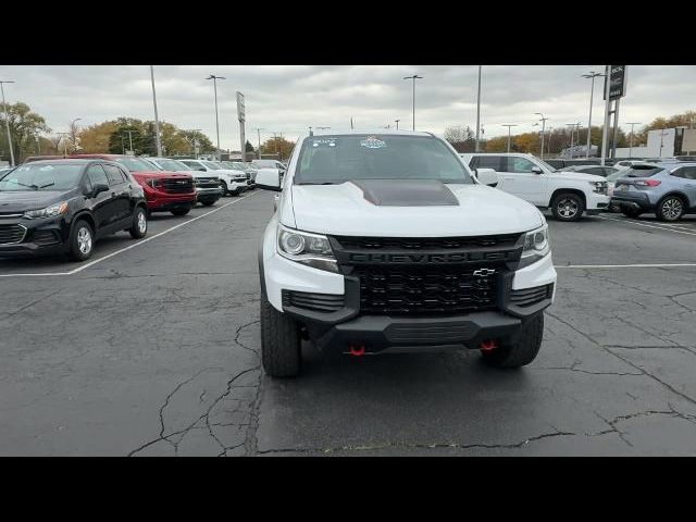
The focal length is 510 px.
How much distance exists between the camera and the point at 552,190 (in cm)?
1456

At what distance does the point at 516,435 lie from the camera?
10.2 feet

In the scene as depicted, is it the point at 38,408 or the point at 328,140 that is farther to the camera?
the point at 328,140

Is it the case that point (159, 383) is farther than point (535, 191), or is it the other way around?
point (535, 191)

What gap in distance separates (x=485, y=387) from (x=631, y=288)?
4104 mm

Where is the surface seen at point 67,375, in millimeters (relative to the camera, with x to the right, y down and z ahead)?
(-2222, 910, 4027)

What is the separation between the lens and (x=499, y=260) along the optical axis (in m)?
3.13

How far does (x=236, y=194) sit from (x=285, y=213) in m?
24.8

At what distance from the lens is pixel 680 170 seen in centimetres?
1455

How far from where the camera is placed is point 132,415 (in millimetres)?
3365

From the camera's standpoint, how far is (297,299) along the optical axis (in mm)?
3154

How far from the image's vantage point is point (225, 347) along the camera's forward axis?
4.62m

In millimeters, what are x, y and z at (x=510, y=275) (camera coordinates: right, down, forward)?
(1009, 91, 3150)

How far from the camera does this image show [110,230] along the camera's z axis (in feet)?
32.0

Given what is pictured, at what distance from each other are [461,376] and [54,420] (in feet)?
9.40

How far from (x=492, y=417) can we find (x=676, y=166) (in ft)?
48.1

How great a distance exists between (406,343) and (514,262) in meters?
0.87

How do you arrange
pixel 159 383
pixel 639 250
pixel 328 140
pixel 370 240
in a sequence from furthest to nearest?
pixel 639 250, pixel 328 140, pixel 159 383, pixel 370 240

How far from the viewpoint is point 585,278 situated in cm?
734

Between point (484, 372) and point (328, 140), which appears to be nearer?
point (484, 372)

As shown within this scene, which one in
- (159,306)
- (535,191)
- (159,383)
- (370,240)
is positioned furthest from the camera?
(535,191)

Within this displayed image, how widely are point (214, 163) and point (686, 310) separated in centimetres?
2585

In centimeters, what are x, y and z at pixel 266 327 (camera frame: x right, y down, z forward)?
(-57, 47, 359)
